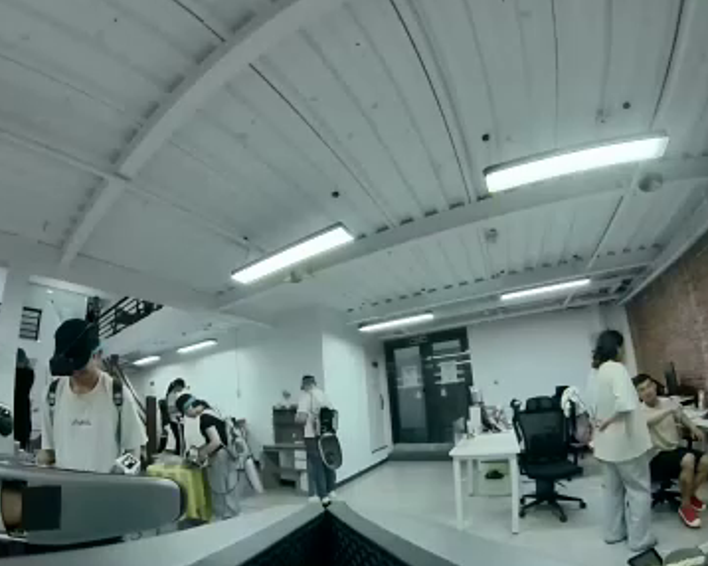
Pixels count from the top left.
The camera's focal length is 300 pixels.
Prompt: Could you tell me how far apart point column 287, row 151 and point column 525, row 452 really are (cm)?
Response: Approximately 349.5 cm.

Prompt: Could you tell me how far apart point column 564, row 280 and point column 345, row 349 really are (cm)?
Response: Approximately 345.9 cm.

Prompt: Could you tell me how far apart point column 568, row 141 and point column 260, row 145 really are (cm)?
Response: Approximately 212.4 cm.

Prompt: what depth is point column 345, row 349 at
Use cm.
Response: The camera is 488.7 cm from point column 345, row 349.

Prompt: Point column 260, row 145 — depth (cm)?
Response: About 189.6 cm from the camera.

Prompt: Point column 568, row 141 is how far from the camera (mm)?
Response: That's 1939 mm.

